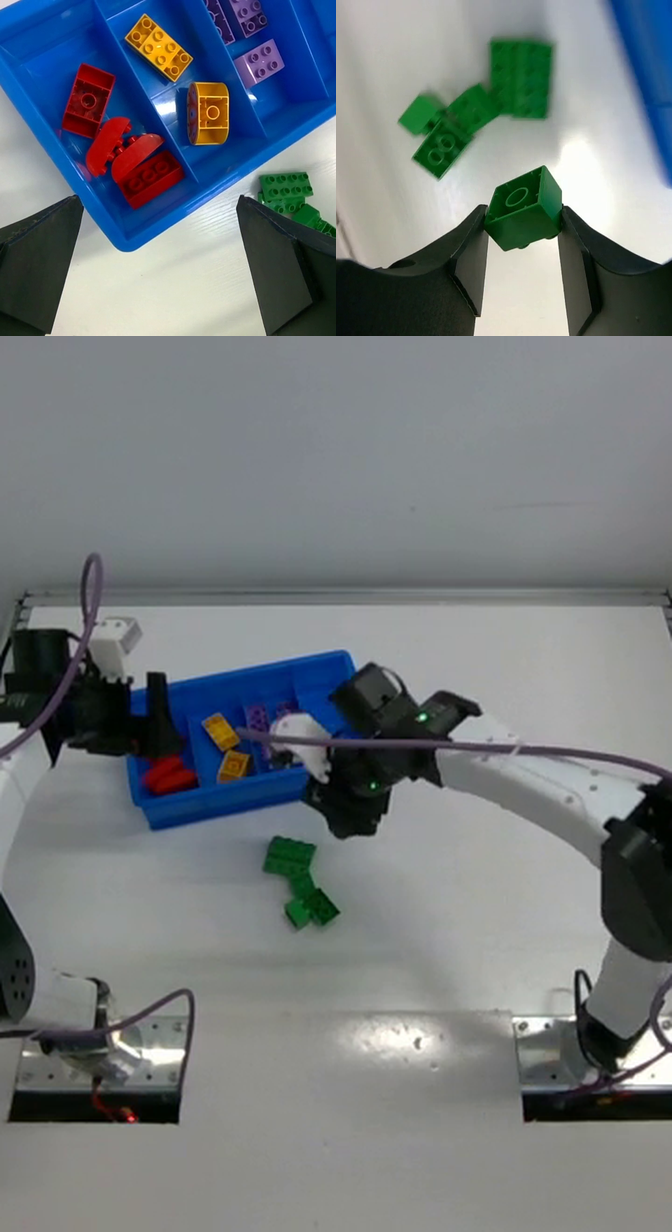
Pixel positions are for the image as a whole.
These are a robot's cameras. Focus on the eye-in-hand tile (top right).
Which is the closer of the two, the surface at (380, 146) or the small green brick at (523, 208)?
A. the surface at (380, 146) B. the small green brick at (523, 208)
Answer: B. the small green brick at (523, 208)
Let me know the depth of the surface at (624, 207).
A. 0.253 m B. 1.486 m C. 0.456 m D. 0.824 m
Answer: A. 0.253 m
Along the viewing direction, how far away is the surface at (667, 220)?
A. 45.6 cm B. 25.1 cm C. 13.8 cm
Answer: B. 25.1 cm
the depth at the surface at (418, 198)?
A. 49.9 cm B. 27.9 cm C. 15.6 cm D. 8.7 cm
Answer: B. 27.9 cm
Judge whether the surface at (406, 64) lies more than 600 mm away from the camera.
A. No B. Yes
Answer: A. No
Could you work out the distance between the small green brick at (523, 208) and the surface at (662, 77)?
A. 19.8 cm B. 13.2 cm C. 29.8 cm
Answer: B. 13.2 cm
